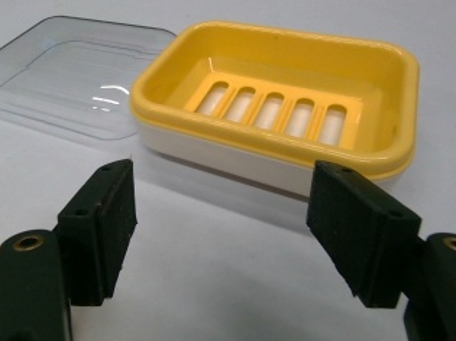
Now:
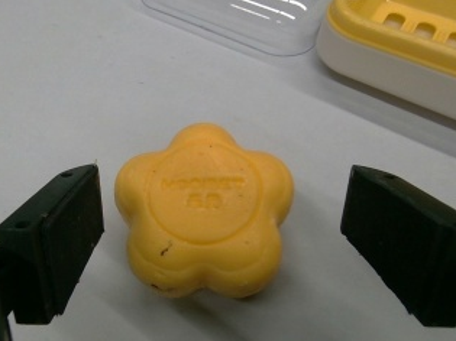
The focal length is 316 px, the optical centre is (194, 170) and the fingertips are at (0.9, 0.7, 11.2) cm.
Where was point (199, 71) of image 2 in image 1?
[29, 170]
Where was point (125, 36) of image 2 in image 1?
out of view
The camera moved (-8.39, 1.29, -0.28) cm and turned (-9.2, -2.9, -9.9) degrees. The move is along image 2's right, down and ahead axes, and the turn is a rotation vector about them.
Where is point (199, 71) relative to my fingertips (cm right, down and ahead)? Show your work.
In image 1: (29, 170)
Lens distortion: small
With the camera's turn undone = (29, 170) rotated by (9.2, 2.9, 9.9) degrees = (53, 93)
Parallax in x = 53 − 199 = -146 px
Pixels from centre = 53 − 194 = -141 px
Depth = (focal length × move right − pixels from centre × move ahead) / parallax = (316 × (-8.39) − (-141) × (-0.28)) / (-146) = (-2651.24 − 39.48) / (-146) = -2690.72 / (-146) = 18.4 cm
Right of the camera = (x − centre x) × depth / focal length = (199 − 194) × 18.4 / 316 = 0.3 cm
Down from the camera = (y − centre y) × depth / focal length = (71 − 170) × 18.4 / 316 = -5.8 cm
From the fingertips = (right, down, depth) − fingertips = (0.3, -5.8, 18.4) − (0.9, 0.7, 11.2) = (-0.6, -6.5, 7.2) cm
Between the fingers? no
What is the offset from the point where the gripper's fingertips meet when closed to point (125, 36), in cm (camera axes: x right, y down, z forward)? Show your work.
In image 1: out of view, so can't triangulate
Depth by eye ≈ 20.3 cm
Right of the camera = (x − centre x) × depth / focal length = (125 − 194) × 20.3 / 316 = -4.4 cm
Down from the camera = (y − centre y) × depth / focal length = (36 − 170) × 20.3 / 316 = -8.6 cm
From the fingertips = (right, down, depth) − fingertips = (-4.4, -8.6, 20.3) − (0.9, 0.7, 11.2) = (-5.3, -9.3, 9.1) cm
Between the fingers? no
